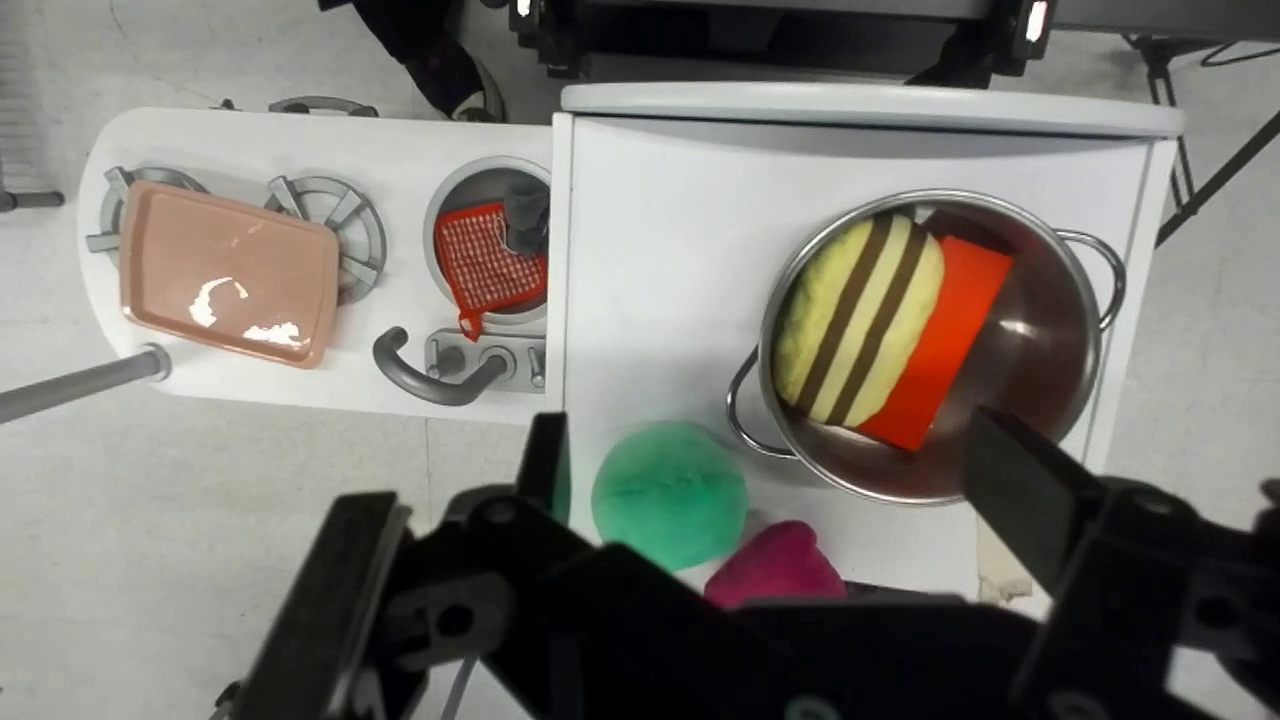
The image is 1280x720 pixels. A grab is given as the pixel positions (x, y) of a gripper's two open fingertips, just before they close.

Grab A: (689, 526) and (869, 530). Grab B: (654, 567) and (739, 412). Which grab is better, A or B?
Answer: B

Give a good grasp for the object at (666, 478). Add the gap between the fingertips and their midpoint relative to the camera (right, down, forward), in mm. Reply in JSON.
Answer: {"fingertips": [[594, 450], [751, 534]], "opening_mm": 79, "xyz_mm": [16, 59, 327]}

